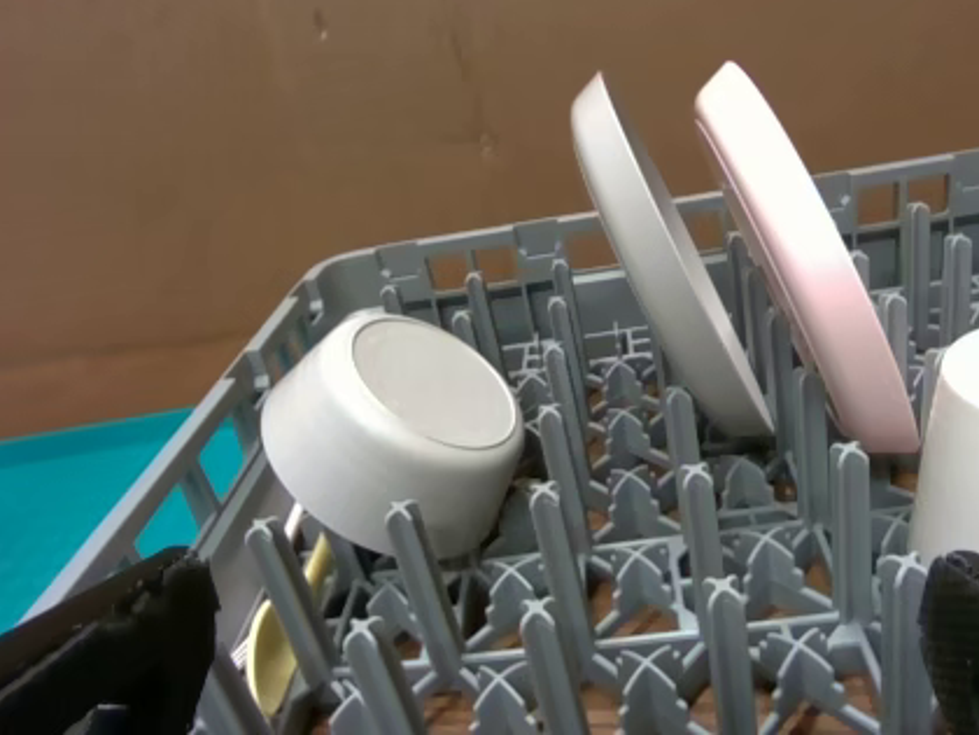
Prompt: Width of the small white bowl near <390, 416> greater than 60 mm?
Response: yes

